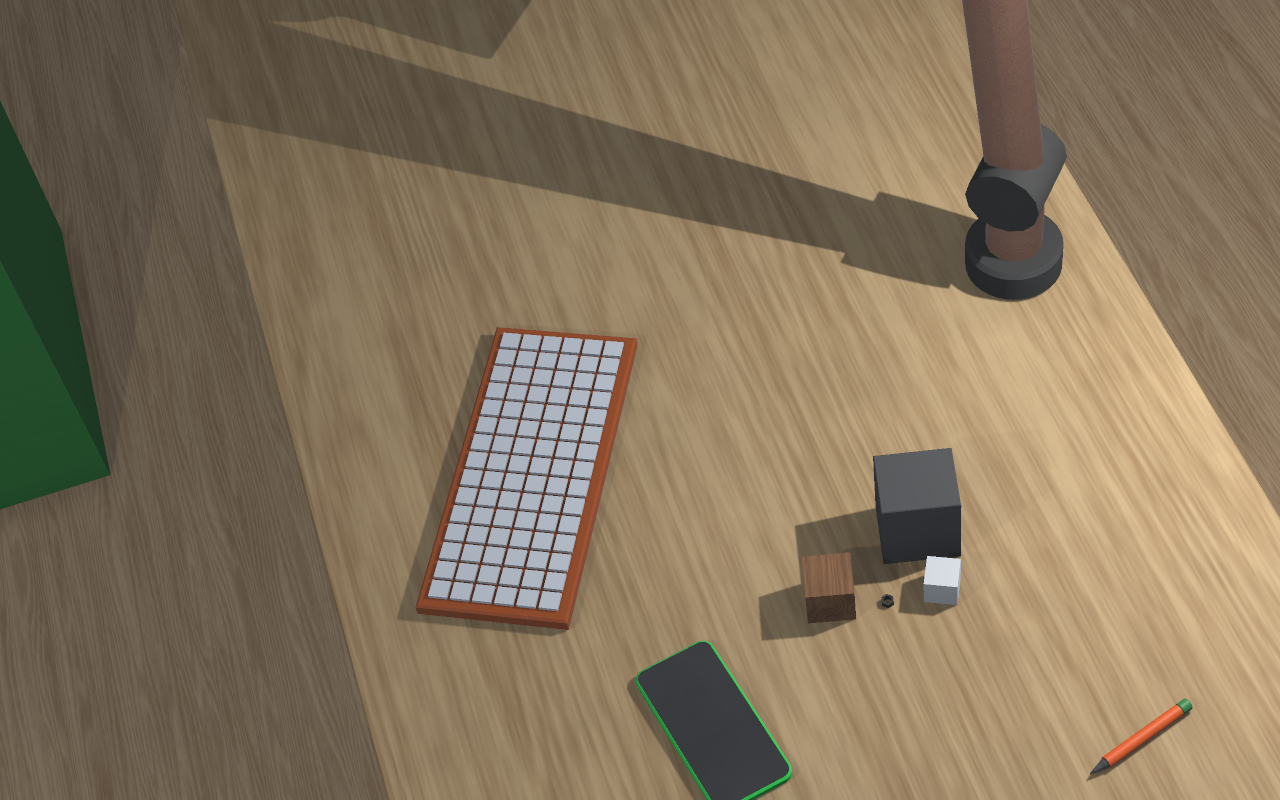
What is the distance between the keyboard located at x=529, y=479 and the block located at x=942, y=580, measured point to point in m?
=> 0.37 meters
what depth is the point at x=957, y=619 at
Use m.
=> 1.82 meters
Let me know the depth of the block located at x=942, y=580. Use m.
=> 1.81 meters
